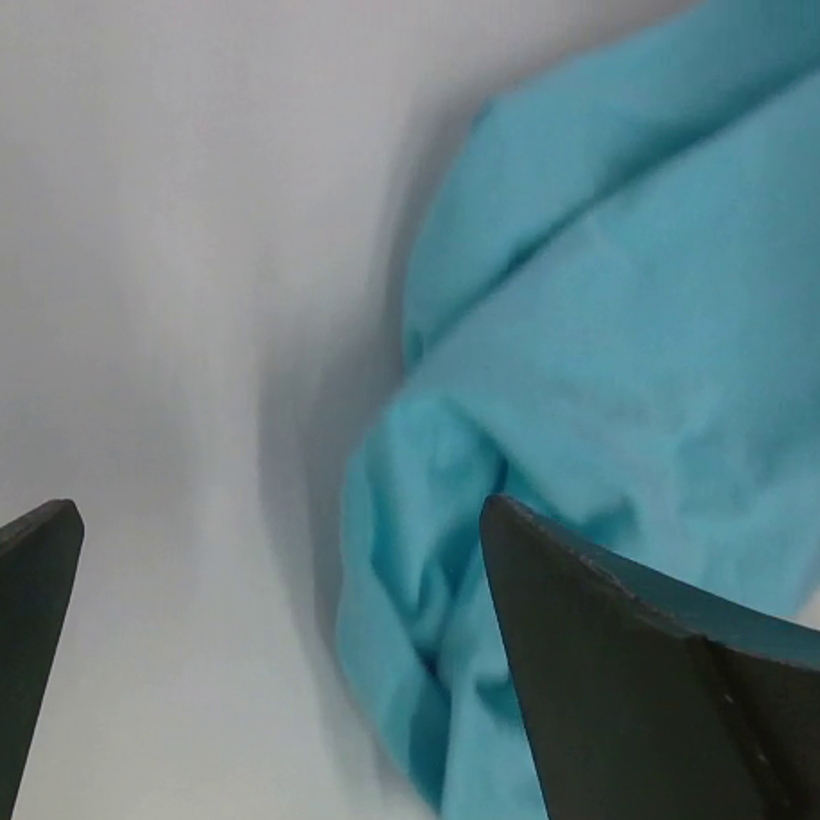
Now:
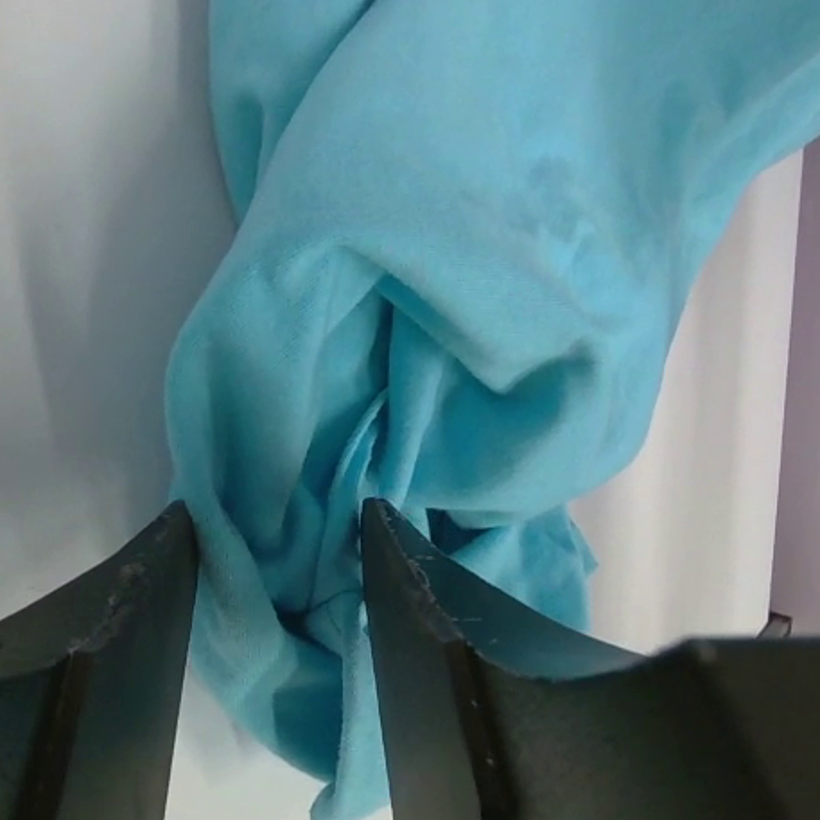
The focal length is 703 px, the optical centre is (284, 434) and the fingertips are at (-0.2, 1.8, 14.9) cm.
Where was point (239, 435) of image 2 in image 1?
[388, 518]
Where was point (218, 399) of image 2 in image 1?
[374, 494]
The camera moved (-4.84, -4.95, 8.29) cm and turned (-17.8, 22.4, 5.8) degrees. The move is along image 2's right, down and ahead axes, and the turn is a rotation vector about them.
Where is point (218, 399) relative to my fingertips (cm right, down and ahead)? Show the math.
Same point in image 1: (374, 494)
Lens distortion: small
Corrected for the turn = (374, 494) rotated by (17.8, -22.4, -5.8) degrees = (85, 273)
Parallax in x = 85 - 218 = -133 px
Pixels from centre = 85 - 284 = -199 px
Depth = (focal length · move right - pixels from centre · move ahead) / parallax = (703 · (-4.84) - (-199) · 8.29) / (-133) = (-3402.52 - (-1649.71)) / (-133) = -1752.81 / (-133) = 13.2 cm
Right of the camera = (x - centre x) · depth / focal length = (218 - 284) · 13.2 / 703 = -1.2 cm
Down from the camera = (y - centre y) · depth / focal length = (399 - 434) · 13.2 / 703 = -0.7 cm
From the fingertips = (right, down, depth) - fingertips = (-1.2, -0.7, 13.2) - (-0.2, 1.8, 14.9) = (-1.0, -2.5, -1.7) cm
Is that point where the fingertips would close? no
